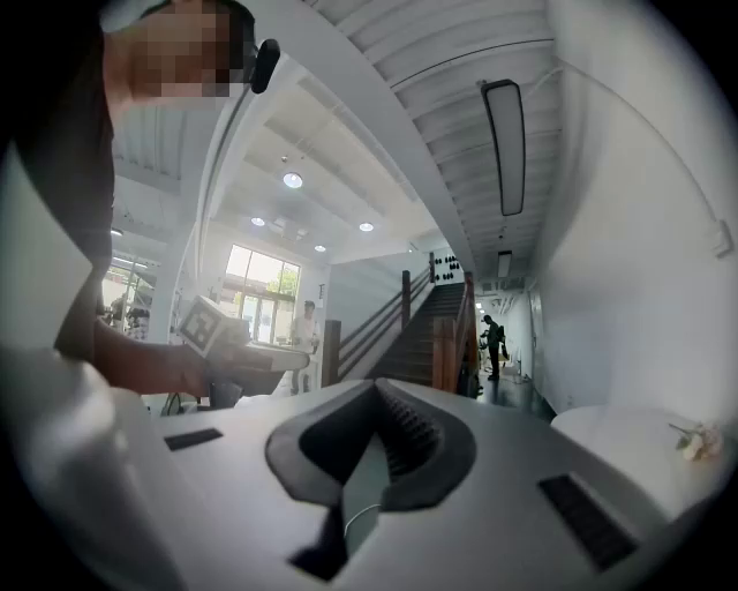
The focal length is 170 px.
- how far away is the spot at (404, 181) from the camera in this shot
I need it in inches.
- 188.9 in, roughly.
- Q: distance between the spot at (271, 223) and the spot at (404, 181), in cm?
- Estimated: 538.4 cm.
